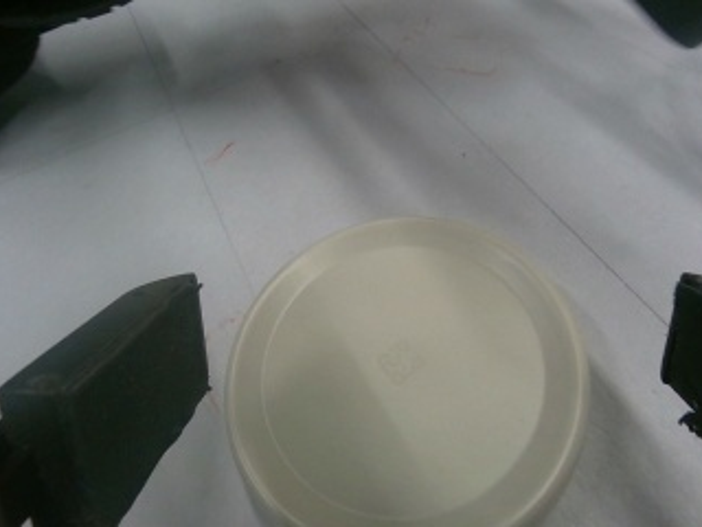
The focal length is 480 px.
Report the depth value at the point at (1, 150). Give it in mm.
about 211 mm
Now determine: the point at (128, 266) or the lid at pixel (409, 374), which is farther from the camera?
the point at (128, 266)
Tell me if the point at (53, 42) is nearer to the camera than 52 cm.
yes
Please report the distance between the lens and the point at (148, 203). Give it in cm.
about 17.7 cm
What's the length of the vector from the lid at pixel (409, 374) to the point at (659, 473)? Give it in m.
about 0.059 m
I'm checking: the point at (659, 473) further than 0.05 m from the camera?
yes
